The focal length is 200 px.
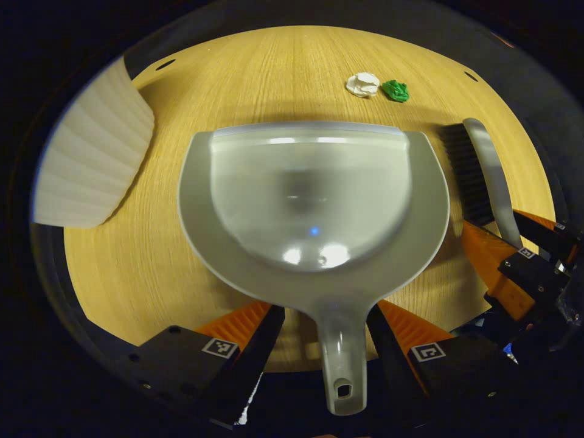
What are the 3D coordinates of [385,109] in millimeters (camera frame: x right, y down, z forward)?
(82, -119, 140)

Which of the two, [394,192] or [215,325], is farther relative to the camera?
[394,192]

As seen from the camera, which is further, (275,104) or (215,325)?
(275,104)

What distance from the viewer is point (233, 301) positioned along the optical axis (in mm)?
127

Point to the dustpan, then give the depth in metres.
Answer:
(312, 201), 0.135 metres

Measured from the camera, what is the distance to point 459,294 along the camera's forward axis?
12.1 cm

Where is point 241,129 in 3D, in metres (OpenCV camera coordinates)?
(-0.043, -0.079, 0.136)

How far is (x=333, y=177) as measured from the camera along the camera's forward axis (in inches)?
5.35

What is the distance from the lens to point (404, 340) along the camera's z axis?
6.8 centimetres

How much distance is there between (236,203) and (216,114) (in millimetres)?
100

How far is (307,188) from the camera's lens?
136 millimetres

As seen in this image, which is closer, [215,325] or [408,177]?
[215,325]

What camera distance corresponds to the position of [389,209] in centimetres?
13.4

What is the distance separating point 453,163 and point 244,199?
0.635 ft

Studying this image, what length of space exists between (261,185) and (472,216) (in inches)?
7.54

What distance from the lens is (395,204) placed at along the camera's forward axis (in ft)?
0.439

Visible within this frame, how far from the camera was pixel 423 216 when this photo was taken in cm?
12.1

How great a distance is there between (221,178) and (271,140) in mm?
49
